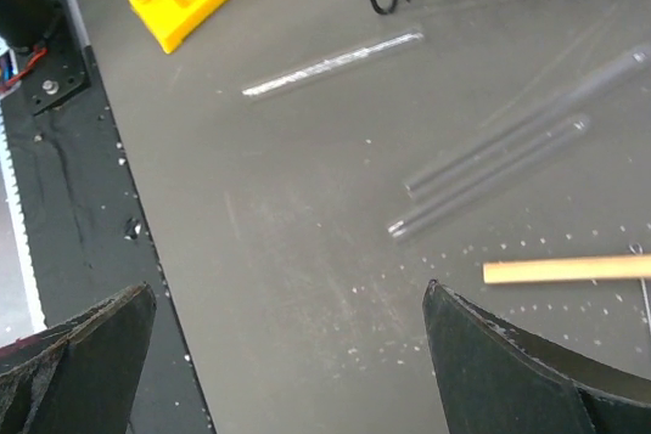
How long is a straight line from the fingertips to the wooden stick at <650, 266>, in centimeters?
23.5
